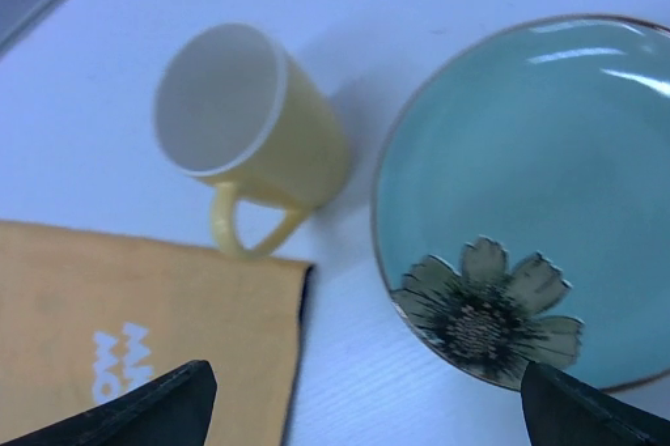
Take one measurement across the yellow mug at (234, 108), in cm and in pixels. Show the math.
True size ≈ 11.1 cm
Opposite edges: (193, 38), (301, 222)
Apparent size = √((301 − 193)² + (222 − 38)²) = 213 px
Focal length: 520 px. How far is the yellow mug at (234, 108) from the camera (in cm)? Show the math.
Depth = focal length × true size / apparent size = 520 × 11.1 / 213 = 27.1 cm
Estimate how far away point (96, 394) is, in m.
0.38
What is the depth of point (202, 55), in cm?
26.3
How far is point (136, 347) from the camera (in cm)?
37.4
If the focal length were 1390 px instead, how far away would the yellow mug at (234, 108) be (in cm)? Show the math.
Depth = focal length × true size / apparent size = 1390 × 11.1 / 213 = 72.4 cm
